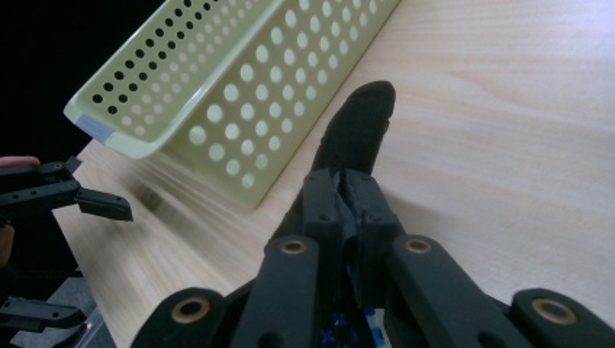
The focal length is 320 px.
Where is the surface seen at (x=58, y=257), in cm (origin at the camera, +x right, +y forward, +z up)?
(-97.8, 123.3, -33.0)

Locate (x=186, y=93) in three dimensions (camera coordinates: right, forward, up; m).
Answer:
(-0.135, 0.352, 0.090)

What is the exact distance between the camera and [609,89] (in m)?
0.15

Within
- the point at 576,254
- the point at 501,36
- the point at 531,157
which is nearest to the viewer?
the point at 576,254

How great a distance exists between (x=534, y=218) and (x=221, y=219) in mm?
184

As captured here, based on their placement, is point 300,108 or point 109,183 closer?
point 300,108

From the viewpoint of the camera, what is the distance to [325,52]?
0.22 m

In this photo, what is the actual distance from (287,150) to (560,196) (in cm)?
14.9

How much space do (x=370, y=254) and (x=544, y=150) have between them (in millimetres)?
125

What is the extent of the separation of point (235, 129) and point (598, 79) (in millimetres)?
186

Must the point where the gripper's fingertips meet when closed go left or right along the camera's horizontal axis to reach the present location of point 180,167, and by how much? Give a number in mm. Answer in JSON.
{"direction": "left", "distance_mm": 77}

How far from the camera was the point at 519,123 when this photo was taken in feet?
0.52

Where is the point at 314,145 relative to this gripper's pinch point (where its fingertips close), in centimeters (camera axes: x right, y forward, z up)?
(-0.4, 10.9, 2.6)

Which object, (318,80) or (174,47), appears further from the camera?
(174,47)

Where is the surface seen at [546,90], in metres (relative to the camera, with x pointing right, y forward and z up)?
(0.124, 0.162, 0.043)

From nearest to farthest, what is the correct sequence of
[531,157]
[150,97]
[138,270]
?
[531,157] < [138,270] < [150,97]

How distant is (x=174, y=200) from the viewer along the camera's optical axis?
0.27 m

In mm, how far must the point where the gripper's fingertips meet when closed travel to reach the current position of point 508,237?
84

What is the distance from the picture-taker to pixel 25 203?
222mm

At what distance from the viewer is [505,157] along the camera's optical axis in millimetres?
154

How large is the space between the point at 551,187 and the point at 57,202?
31.0cm

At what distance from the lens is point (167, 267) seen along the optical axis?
22.6 centimetres

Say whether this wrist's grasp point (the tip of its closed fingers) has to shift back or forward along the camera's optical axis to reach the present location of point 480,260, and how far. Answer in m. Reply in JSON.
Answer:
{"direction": "forward", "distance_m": 0.023}

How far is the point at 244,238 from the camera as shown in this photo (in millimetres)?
206

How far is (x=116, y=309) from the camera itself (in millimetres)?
228

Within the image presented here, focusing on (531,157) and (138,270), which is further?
(138,270)

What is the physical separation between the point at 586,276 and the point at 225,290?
0.17 metres
